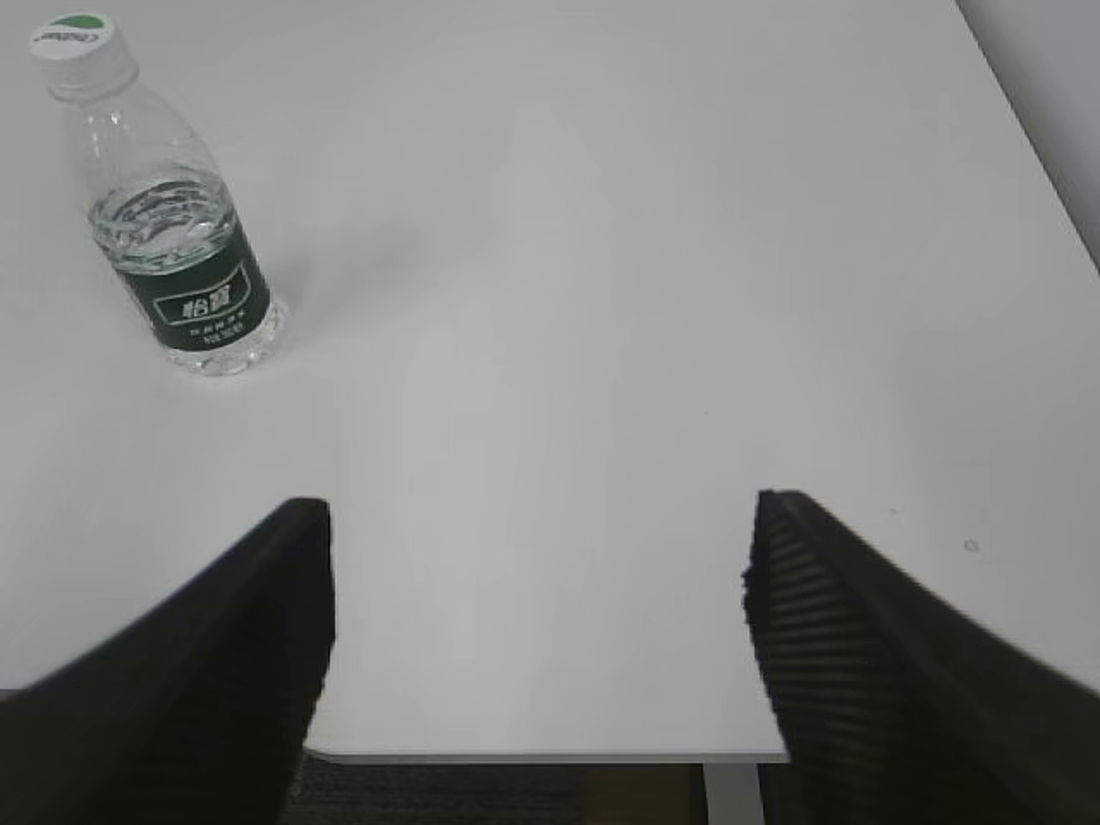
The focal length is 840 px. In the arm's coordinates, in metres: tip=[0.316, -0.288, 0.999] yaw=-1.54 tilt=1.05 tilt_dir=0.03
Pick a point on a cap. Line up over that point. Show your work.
Cap: at (78, 42)
Where the gripper would land: (533, 823)
Offset right in the picture ≈ -0.165 m
Offset up in the picture ≈ 0.232 m
Picture right, in the arm's axes = (cos(yaw), sin(yaw)) = (cos(-1.54), sin(-1.54)) = (0.031, -1.000)
Picture up, in the arm's axes = (-sin(yaw), cos(yaw)) = (1.000, 0.031)
Move = offset right × picture right + offset up × picture up = -0.165 × (0.031, -1.000) + 0.232 × (1.000, 0.031) = (0.227, 0.172) m
Target = tip + move = (0.316, -0.288) + (0.227, 0.172) = (0.543, -0.116) m
Distance to move = √(0.227² + 0.172²) = 0.285 m
Lined up already (within 0.02 m)? 0.285 ≥ 0.02, so no
